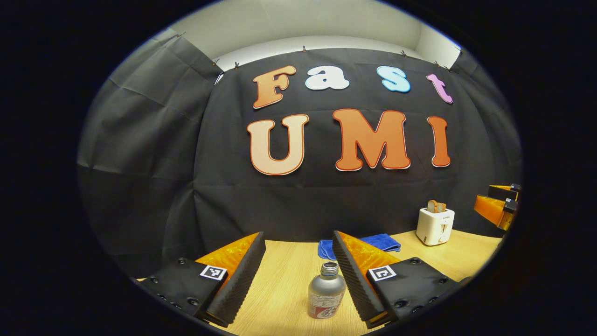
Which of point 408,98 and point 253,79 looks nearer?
point 408,98

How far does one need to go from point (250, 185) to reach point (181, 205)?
0.347 metres

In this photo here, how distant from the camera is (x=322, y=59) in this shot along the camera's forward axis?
0.576m

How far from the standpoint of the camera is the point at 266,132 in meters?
0.566

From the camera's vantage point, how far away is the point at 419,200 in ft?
1.553

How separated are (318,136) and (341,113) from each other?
137 mm

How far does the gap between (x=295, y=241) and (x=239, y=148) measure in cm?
48.6

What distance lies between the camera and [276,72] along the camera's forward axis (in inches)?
24.23

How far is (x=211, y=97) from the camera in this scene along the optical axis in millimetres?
662

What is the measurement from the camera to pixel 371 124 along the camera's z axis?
19.31 inches

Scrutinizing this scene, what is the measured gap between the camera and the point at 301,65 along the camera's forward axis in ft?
1.951

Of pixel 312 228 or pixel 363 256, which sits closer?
pixel 363 256

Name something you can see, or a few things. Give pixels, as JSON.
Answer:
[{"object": "boxy white toaster", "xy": [435, 226]}, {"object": "water bottle", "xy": [326, 297]}]

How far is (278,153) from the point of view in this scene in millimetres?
547

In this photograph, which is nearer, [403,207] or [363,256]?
[363,256]

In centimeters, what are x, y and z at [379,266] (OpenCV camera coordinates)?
(5.3, 7.1, 6.7)

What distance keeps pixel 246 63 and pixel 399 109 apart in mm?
948

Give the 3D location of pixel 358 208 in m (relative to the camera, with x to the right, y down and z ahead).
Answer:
(0.222, 0.159, 0.500)
